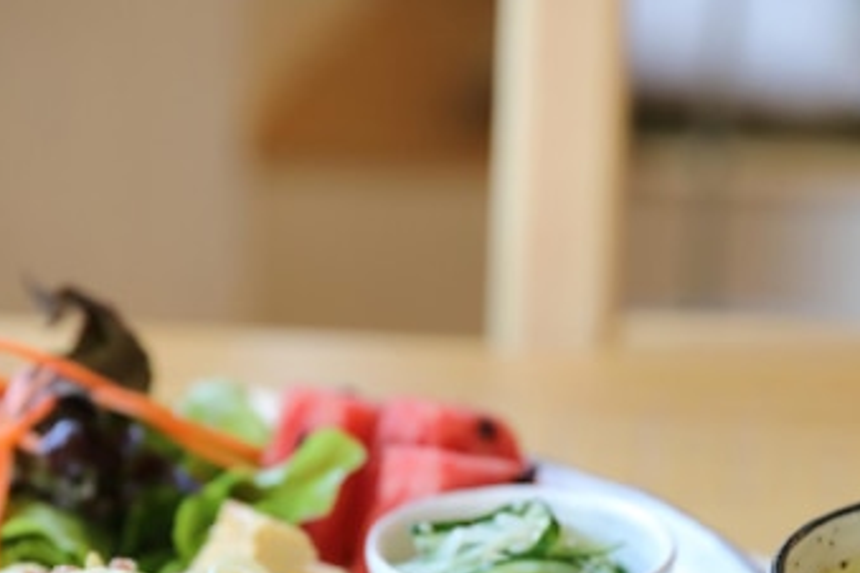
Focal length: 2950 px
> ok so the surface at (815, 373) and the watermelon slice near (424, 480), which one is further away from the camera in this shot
The surface at (815, 373)
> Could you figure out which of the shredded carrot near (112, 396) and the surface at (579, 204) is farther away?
The surface at (579, 204)
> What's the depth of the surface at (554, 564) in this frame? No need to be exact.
770 millimeters
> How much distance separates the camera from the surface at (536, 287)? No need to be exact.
1132 millimeters
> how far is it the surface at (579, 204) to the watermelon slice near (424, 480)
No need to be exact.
303 millimeters
